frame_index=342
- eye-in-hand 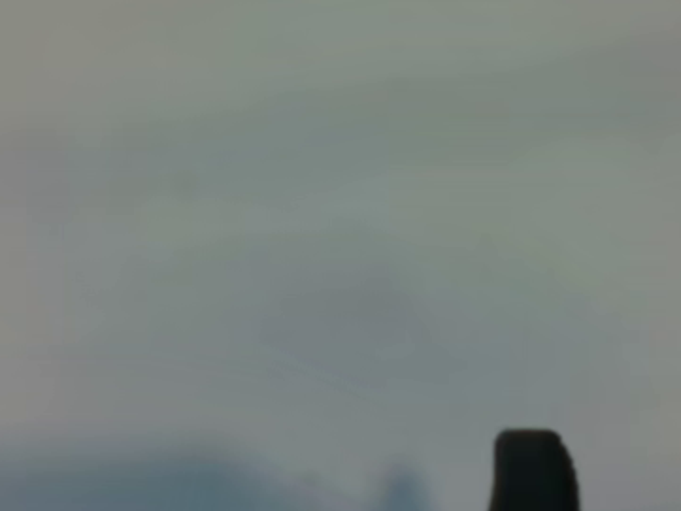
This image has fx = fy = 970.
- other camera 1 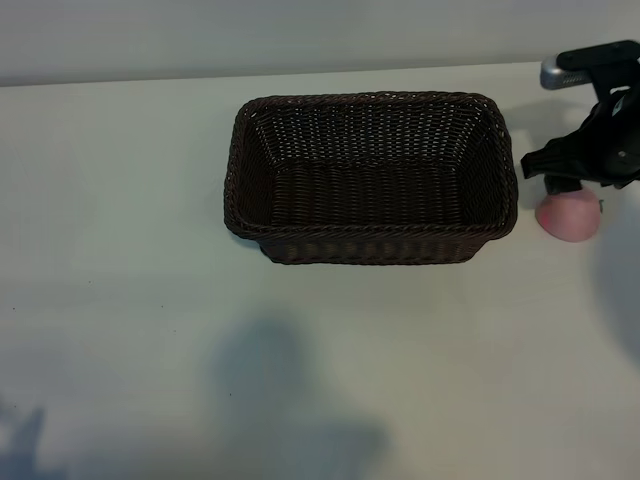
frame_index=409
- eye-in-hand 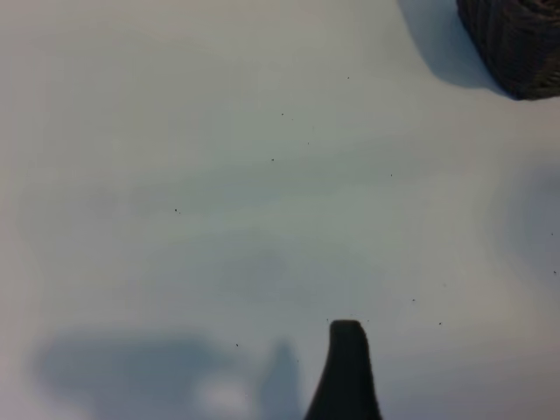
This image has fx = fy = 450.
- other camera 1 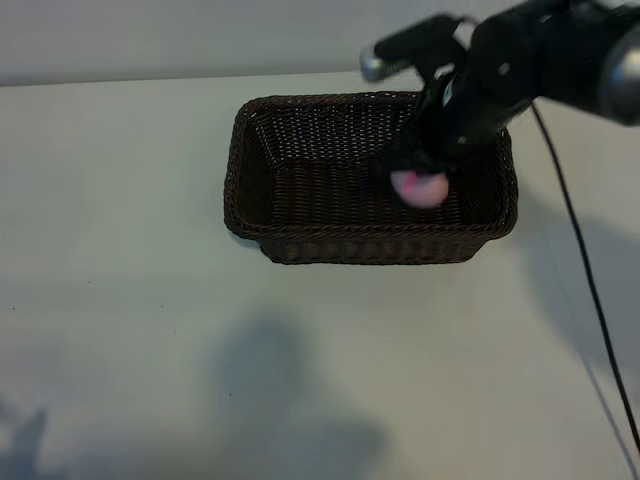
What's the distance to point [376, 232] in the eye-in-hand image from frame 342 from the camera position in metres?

0.281

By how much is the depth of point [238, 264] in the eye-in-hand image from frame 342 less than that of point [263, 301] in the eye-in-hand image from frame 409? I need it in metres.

0.067

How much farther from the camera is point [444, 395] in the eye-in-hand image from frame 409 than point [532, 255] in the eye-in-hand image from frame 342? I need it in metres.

0.047

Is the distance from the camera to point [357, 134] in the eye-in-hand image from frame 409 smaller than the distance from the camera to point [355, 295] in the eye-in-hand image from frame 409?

no

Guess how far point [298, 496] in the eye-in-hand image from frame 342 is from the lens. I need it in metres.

0.265

